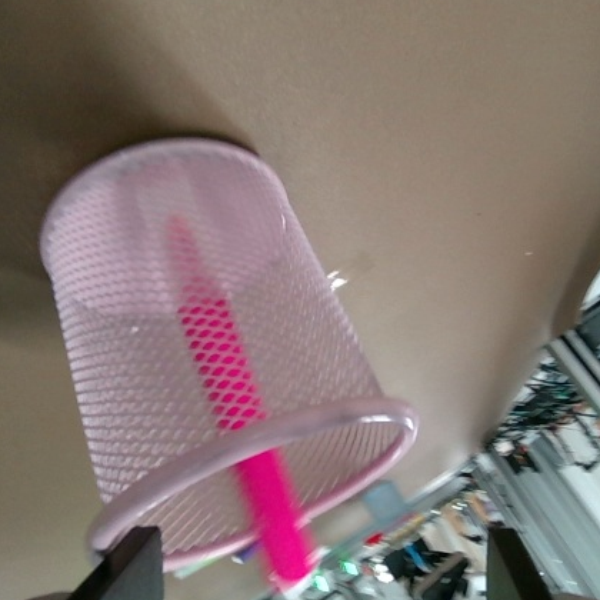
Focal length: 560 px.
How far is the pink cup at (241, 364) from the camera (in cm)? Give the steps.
Real span ≈ 8.1 cm
Edge pixels: (76, 392), (359, 345)
Apparent span = √((359 - 76)² + (392 - 345)²) = 287 px
Distance from the camera = focal length × real span / apparent span = 560 × 8.1 / 287 = 15.8 cm
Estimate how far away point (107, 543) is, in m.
0.138
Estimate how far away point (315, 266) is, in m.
0.177
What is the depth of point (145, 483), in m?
0.129
